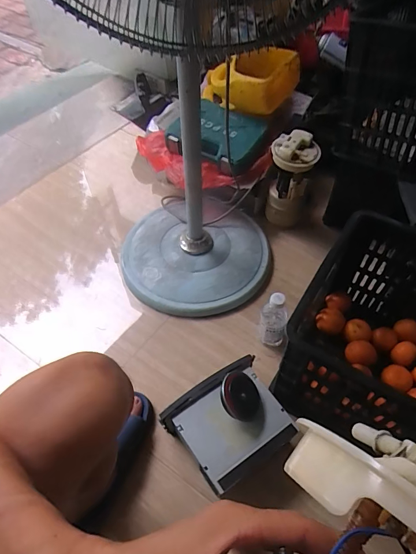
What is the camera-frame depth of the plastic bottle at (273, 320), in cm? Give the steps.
Edges: (277, 292), (270, 348)
Physical size across the line of sight ≈ 12.4 cm
Size in pixels = √((277 − 270)² + (348 − 292)²) = 56 px
Focal length ≈ 360 px
Distance = focal length × physical size ÷ size in pixels = 360 × 12.4 ÷ 56 = 79.7 cm
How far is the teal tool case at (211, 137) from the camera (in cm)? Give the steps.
Edges: (169, 124), (261, 147)
Physical size across the line of sight ≈ 26.0 cm
Size in pixels = √((261 − 169)² + (147 − 124)²) = 95 px
Distance = focal length × physical size ÷ size in pixels = 360 × 26.0 ÷ 95 = 98.5 cm
